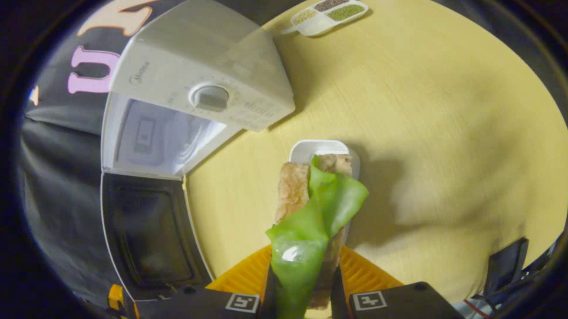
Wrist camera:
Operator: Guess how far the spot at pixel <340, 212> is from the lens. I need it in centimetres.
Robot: I'd estimate 8.8 cm.
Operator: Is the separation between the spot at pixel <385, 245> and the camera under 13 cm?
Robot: no
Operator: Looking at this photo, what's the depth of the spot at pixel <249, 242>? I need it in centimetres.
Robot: Depth: 30.8 cm.
